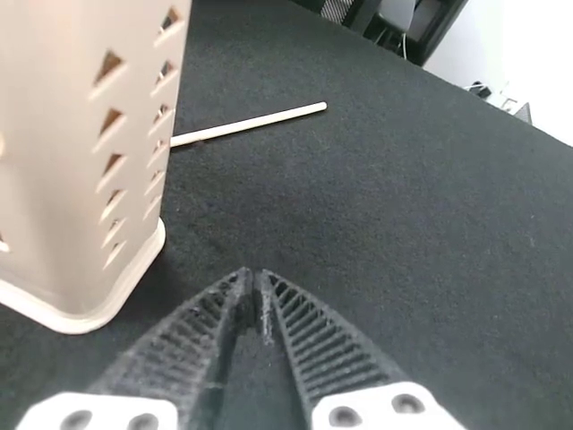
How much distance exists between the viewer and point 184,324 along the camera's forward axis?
101 millimetres

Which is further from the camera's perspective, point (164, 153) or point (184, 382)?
point (164, 153)

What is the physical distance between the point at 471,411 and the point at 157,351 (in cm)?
18.0

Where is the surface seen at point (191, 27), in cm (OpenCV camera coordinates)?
(-7.1, -14.4, 32.2)

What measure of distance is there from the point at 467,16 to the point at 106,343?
150.5 centimetres

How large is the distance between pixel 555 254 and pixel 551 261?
0.010 metres

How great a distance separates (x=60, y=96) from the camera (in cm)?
8.1

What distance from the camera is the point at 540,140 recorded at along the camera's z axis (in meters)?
0.388

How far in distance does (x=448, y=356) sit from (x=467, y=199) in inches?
5.13

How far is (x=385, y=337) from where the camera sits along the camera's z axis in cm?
21.4

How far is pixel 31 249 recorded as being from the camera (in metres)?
0.122

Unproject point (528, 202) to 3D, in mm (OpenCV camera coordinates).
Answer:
(196, -5, 323)

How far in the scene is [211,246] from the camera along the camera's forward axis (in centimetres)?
21.3

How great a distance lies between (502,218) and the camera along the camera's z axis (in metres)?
0.303

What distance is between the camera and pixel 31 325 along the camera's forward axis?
16.6cm

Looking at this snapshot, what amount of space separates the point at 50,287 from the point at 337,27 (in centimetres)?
35.1

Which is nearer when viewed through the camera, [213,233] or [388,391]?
[388,391]

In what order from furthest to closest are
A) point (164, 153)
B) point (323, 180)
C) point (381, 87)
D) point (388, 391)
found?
point (381, 87)
point (323, 180)
point (164, 153)
point (388, 391)

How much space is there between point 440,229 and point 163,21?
227 millimetres

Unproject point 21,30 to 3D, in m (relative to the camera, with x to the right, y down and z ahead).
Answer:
(-0.044, -0.031, 0.069)

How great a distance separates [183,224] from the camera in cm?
21.5

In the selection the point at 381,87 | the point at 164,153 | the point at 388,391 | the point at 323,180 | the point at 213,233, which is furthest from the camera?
the point at 381,87

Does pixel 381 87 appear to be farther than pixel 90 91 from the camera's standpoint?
Yes
